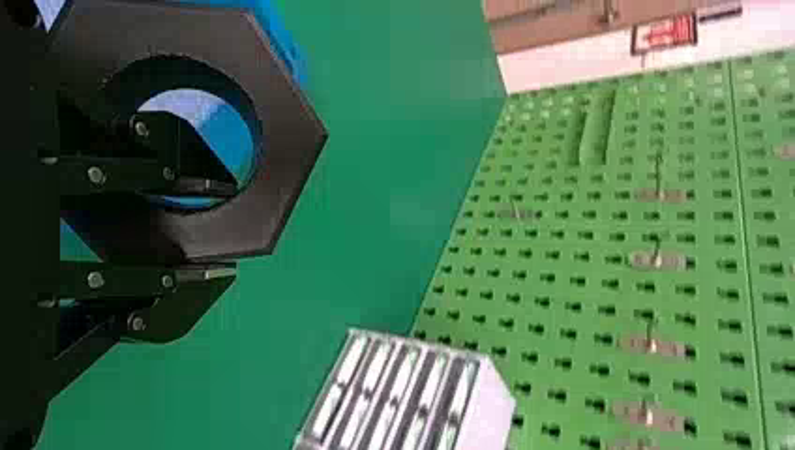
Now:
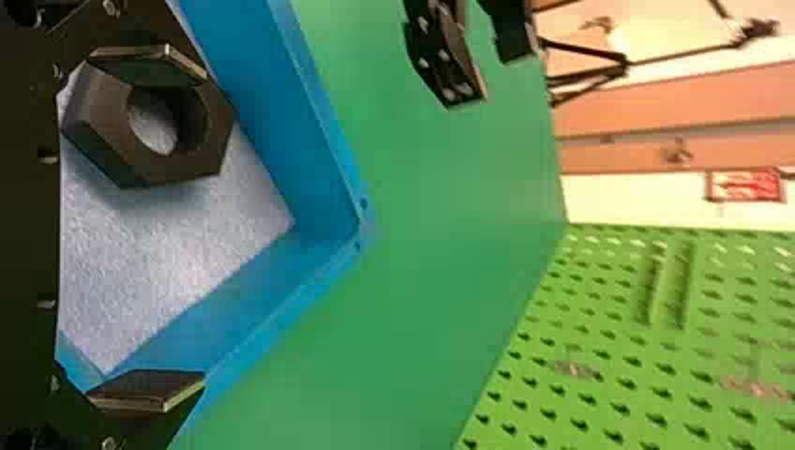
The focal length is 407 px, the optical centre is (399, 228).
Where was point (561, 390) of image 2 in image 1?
[509, 232]
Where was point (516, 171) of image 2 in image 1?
[446, 43]
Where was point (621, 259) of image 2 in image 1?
[554, 117]
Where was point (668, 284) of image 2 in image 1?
[594, 128]
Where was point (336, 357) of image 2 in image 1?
[302, 215]
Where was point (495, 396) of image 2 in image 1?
[455, 249]
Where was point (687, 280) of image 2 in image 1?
[610, 122]
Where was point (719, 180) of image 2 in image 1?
[642, 33]
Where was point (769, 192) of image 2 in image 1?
[684, 35]
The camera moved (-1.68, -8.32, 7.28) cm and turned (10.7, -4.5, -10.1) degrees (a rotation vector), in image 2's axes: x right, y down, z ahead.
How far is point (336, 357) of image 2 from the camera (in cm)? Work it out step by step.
In image 1: (302, 215)
Lens distortion: small
Without the rotation = (302, 215) rotated by (-10.7, 4.5, 10.1) degrees = (332, 277)
Shift in y = 277 - 357 = -80 px
Pixels from centre = 277 - 228 = 49 px
Depth = (focal length × move down - pixels from centre × move ahead) / shift = (407 × (-8.32) - 49 × 7.28) / (-80) = (-3386.24 - 356.72) / (-80) = -3742.96 / (-80) = 46.8 cm
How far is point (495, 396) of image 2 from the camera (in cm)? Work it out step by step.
In image 1: (455, 249)
Lens distortion: small
Without the rotation = (455, 249) rotated by (-10.7, 4.5, 10.1) degrees = (478, 340)
Shift in y = 340 - 396 = -56 px
Pixels from centre = 340 - 228 = 112 px
Depth = (focal length × move down - pixels from centre × move ahead) / shift = (407 × (-8.32) - 112 × 7.28) / (-56) = (-3386.24 - 815.36) / (-56) = -4201.6 / (-56) = 75.0 cm
